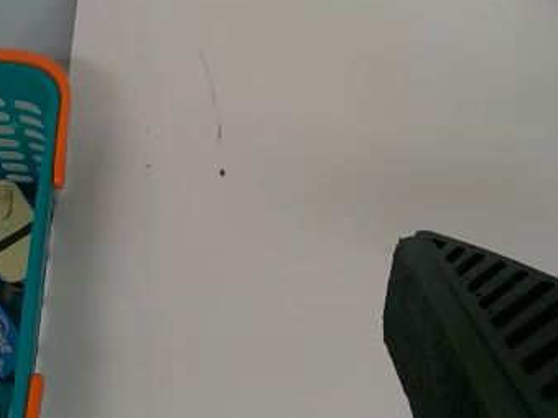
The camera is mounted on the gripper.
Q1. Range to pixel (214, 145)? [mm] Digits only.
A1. 512

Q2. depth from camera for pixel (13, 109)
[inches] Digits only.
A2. 20.3

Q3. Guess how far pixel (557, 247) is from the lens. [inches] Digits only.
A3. 20.0

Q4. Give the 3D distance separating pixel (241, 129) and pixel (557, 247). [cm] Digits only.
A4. 25.6

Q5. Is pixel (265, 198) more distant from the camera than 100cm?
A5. no

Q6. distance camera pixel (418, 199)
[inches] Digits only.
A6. 20.2

